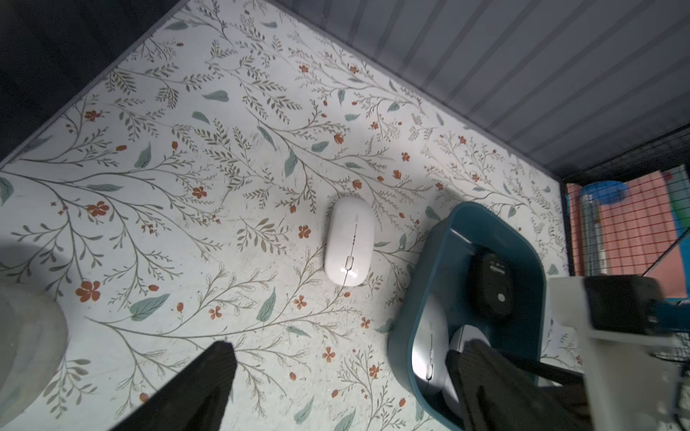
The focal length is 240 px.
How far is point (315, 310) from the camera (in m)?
0.281
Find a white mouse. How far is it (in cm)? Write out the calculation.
Location: (350, 231)
Edge pixels: (343, 285), (358, 197)
Span in the image = sqrt((358 - 343)^2 + (285 - 197)^2) = 89 px
Actual span ≈ 10.5 cm
Depth = focal length * actual span / span in the image = 240 * 10.5 / 89 = 28.3 cm
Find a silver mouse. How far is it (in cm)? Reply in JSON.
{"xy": [429, 346], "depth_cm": 28.2}
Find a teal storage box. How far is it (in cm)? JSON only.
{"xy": [473, 226], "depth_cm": 35.7}
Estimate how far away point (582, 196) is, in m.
0.476
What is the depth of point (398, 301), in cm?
31.8
